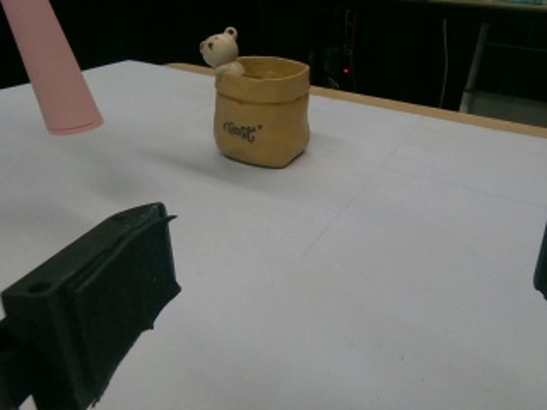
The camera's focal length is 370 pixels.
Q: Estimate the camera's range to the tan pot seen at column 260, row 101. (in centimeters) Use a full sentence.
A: Along the camera's viewing axis, the tan pot seen at column 260, row 101 is 28.5 centimeters out.
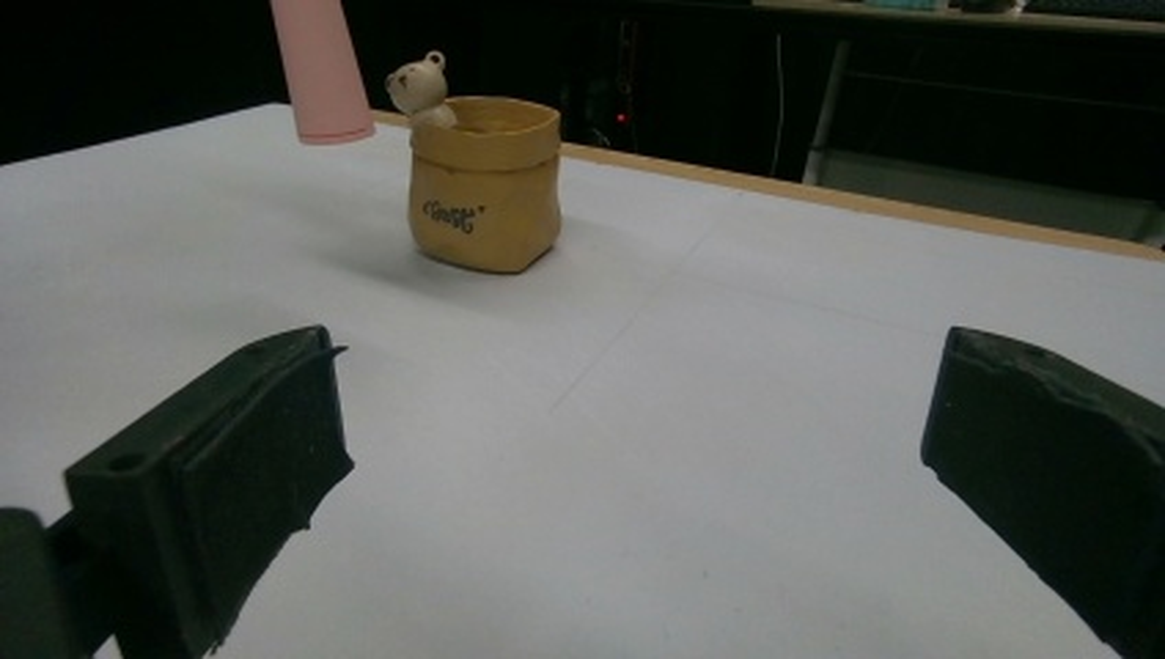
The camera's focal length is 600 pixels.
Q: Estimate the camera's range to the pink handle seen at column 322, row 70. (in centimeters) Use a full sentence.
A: Along the camera's viewing axis, the pink handle seen at column 322, row 70 is 23.5 centimeters out.
